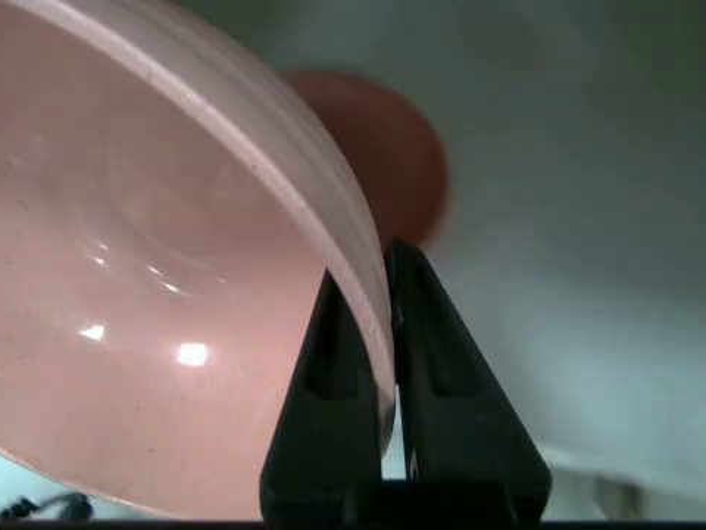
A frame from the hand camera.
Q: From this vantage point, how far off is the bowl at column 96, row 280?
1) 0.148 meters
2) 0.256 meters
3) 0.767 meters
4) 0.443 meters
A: 1
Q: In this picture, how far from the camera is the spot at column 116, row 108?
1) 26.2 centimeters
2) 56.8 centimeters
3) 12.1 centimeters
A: 3
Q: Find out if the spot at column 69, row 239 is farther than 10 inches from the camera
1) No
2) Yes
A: 1
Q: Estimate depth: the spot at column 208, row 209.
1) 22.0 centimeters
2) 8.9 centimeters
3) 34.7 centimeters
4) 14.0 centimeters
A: 4
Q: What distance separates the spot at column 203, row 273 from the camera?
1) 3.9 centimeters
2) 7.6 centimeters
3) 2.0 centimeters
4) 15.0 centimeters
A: 4
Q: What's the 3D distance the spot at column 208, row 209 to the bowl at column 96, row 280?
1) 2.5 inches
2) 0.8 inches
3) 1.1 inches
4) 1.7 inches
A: 4
